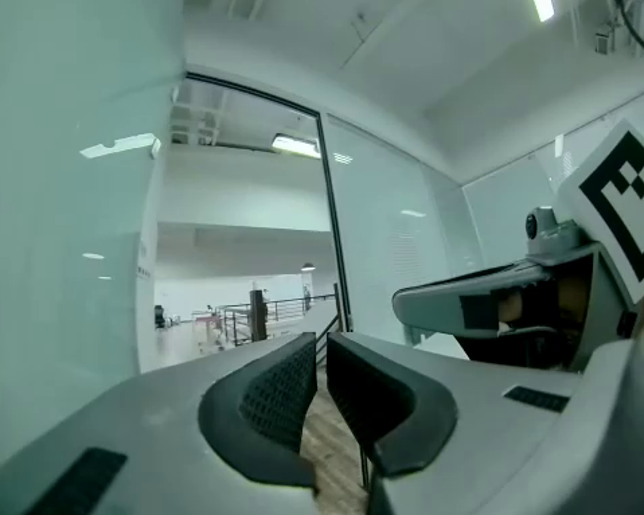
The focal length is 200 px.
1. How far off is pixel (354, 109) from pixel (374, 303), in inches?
61.3
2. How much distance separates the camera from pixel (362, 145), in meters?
1.393
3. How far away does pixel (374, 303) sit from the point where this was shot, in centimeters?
111.9
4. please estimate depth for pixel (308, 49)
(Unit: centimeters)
135.4
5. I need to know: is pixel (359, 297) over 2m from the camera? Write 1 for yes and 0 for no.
0
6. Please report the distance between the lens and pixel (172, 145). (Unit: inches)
86.4
